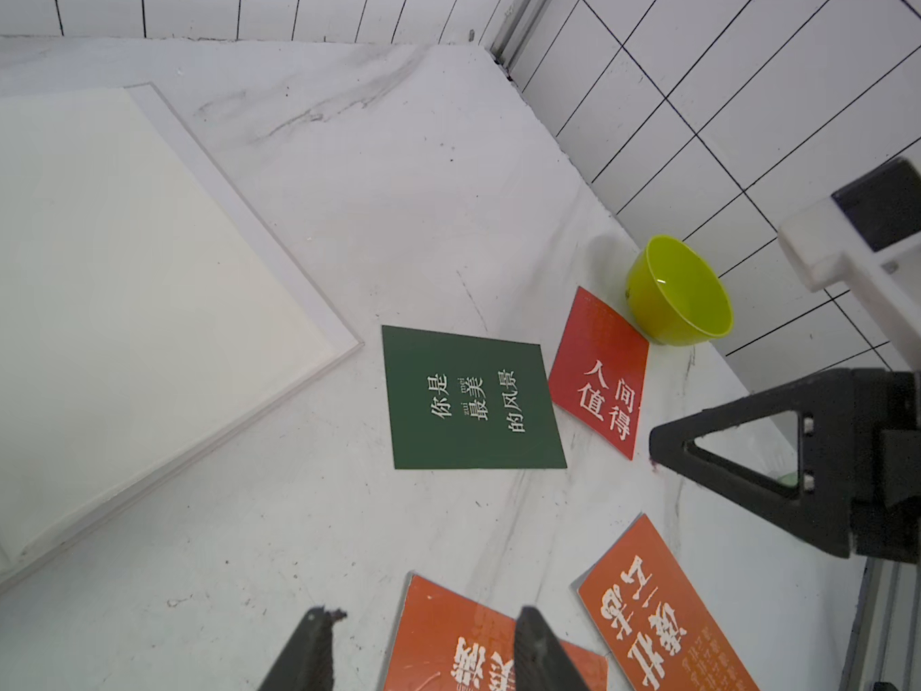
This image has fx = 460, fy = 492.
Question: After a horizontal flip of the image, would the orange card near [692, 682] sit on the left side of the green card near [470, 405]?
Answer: Yes

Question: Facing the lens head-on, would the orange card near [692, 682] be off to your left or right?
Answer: Left

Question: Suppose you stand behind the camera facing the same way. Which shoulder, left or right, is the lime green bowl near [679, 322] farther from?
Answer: Left

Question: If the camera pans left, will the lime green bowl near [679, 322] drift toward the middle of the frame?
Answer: No

